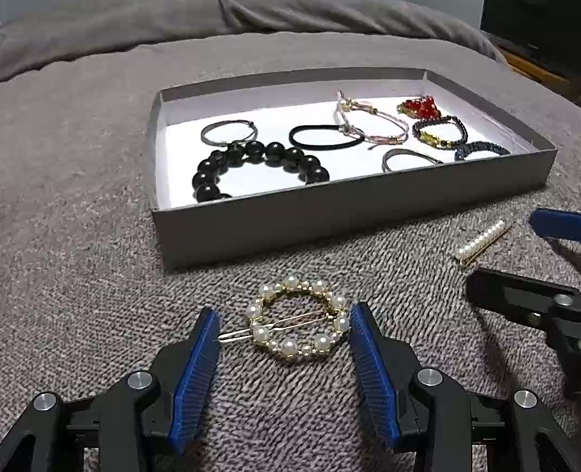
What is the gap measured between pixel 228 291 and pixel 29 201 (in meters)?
0.192

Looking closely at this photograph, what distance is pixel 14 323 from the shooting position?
0.391 ft

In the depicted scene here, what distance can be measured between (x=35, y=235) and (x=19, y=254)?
0.019 metres

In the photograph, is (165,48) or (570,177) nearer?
(570,177)

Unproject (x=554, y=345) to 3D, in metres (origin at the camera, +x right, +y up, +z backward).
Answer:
(0.088, -0.037, -0.082)

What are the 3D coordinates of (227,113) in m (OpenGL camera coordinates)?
(-0.058, 0.113, -0.294)

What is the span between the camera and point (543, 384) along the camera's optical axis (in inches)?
4.40

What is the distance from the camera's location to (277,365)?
11.8 centimetres

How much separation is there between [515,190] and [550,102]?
41.2cm

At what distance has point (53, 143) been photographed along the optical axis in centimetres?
27.4

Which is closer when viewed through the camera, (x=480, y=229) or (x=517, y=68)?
(x=480, y=229)

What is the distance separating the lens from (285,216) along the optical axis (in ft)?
0.494

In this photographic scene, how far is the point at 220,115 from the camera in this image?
0.962 ft

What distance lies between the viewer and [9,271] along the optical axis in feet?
0.478

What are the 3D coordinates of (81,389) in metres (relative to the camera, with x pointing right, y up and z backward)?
(-0.080, -0.059, -0.101)

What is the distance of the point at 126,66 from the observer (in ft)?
1.557

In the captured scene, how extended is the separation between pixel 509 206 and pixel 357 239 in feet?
0.401

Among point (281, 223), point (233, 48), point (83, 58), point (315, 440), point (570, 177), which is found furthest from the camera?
point (83, 58)

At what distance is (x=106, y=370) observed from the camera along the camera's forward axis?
110 mm

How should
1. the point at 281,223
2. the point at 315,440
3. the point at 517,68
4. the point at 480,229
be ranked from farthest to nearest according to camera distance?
the point at 517,68
the point at 480,229
the point at 281,223
the point at 315,440

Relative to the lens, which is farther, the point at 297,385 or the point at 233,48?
the point at 233,48

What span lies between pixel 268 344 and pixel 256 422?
30mm

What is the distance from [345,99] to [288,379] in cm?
27.4
